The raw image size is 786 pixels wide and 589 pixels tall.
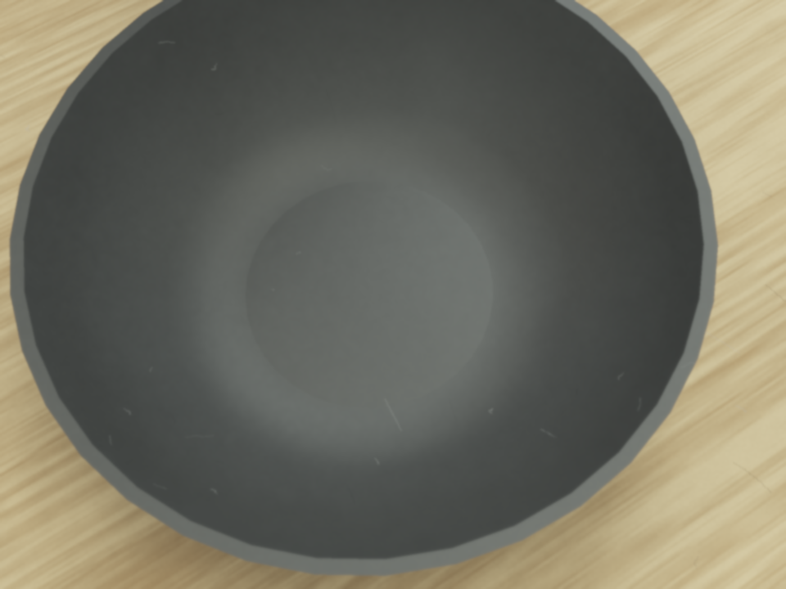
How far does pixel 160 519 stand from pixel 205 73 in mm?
116

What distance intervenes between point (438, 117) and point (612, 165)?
5.0cm

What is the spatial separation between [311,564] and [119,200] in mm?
104

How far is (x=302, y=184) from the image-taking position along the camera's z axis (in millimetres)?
265

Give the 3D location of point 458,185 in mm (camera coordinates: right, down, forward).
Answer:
(17, -29, 264)

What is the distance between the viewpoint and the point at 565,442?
21.6cm

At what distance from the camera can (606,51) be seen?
0.23 m

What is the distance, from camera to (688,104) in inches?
10.95

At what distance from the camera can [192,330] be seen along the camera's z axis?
24.6 centimetres

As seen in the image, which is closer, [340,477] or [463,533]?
[463,533]

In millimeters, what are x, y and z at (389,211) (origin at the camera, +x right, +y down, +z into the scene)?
(-1, -22, 262)

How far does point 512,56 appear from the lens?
25.2 cm

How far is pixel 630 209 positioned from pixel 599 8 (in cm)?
8.3

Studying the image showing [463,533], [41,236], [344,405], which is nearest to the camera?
[463,533]

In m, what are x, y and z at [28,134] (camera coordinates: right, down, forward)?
(-0.101, -0.044, 0.277)

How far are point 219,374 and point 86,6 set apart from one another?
126mm

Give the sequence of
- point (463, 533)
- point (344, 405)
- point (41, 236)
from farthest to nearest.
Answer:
point (344, 405)
point (41, 236)
point (463, 533)

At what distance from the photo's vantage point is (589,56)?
239mm

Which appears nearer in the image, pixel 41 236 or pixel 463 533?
pixel 463 533

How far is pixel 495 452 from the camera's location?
225 mm

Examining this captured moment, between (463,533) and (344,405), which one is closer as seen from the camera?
(463,533)

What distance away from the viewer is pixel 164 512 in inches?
7.55

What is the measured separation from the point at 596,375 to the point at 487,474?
1.30 inches
